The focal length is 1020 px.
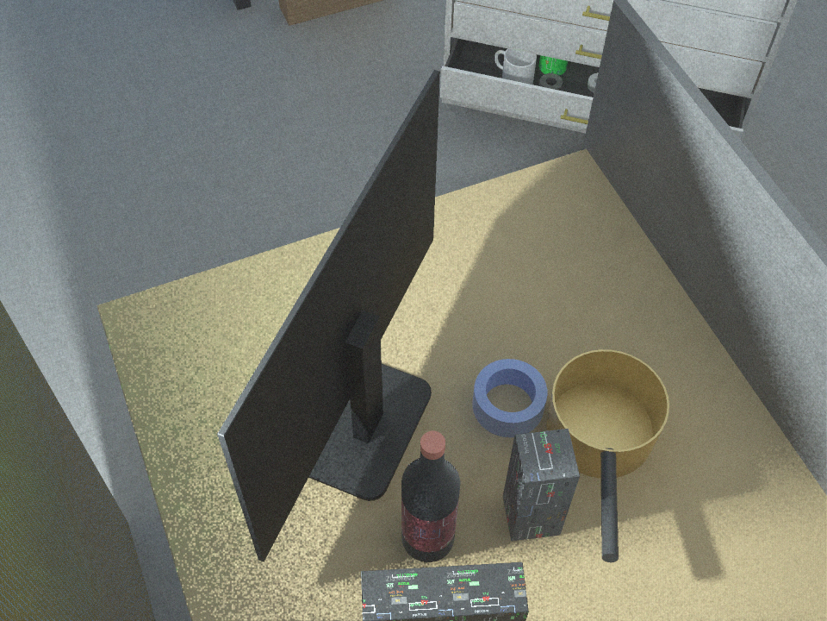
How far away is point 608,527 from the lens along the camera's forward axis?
1359mm

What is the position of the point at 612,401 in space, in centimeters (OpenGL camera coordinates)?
(31.1, -14.2, -159.5)

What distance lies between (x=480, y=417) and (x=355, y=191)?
4.839 feet

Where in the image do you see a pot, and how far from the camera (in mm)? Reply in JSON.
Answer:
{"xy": [609, 417], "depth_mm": 1579}

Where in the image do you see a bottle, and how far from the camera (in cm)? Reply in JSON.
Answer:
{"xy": [430, 502], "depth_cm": 129.1}

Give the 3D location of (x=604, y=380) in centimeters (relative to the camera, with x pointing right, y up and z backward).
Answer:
(29.9, -11.0, -160.6)

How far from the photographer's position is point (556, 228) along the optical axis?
1.79 metres

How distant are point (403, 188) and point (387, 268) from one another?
0.12 metres

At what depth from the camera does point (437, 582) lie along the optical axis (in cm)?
116.6

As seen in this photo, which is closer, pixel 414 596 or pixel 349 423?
pixel 414 596

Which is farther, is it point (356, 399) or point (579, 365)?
point (579, 365)

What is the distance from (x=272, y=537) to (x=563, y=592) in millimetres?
419

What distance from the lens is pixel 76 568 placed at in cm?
145.9

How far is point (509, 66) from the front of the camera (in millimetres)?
2875

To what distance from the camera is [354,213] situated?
1189 millimetres

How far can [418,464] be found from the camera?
1.28 metres

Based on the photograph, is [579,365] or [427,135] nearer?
[427,135]

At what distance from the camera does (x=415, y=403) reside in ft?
5.20

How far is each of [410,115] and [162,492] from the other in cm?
67.0
